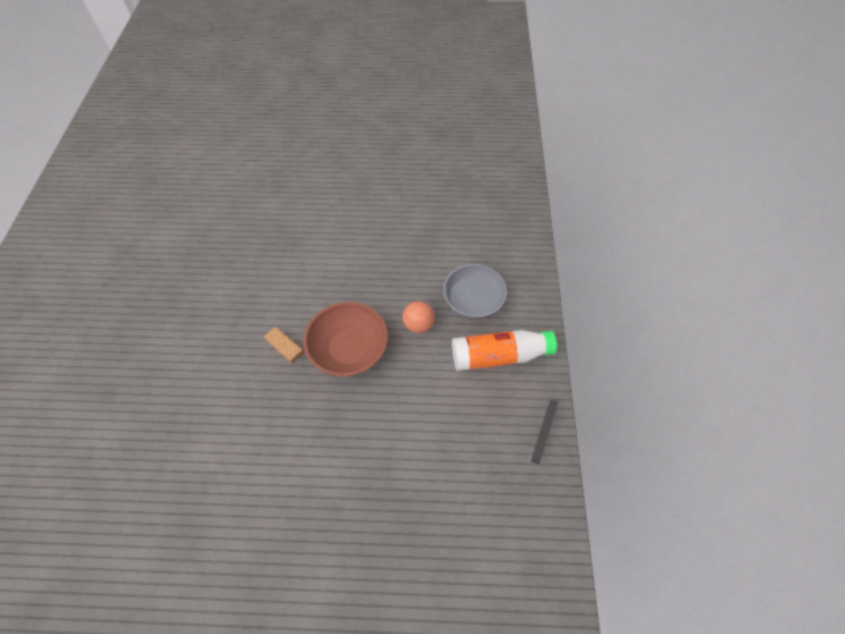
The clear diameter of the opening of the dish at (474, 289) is 3 inches.
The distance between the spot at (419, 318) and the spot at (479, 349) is 4 inches.
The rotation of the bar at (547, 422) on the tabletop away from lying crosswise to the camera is 67 deg.
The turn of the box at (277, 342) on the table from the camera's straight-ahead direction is 49 deg.
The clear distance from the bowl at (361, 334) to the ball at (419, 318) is 1 inch.
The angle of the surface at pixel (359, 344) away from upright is 88 deg.
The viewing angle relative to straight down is 31 deg.
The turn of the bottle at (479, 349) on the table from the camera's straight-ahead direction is 82 deg.
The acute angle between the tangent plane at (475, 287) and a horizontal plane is 0 deg.
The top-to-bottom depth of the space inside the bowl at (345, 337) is 1 inch.
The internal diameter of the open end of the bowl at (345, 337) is 4 inches.
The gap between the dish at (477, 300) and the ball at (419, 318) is 1 inch.
